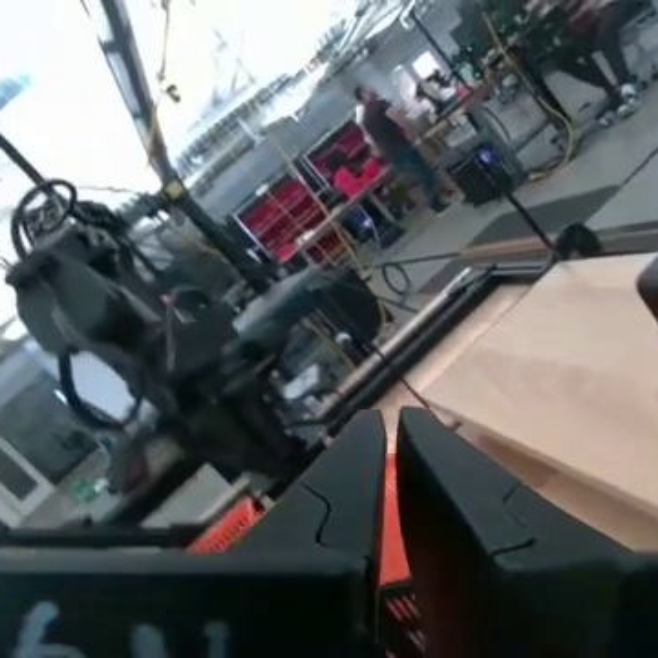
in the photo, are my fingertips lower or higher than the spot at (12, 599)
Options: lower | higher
higher
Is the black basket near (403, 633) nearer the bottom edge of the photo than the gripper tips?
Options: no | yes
yes
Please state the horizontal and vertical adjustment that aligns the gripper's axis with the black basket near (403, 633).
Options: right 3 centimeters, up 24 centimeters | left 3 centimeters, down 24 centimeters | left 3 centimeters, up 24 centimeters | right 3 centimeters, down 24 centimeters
right 3 centimeters, down 24 centimeters
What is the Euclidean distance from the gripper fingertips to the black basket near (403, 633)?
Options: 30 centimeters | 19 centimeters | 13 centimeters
30 centimeters
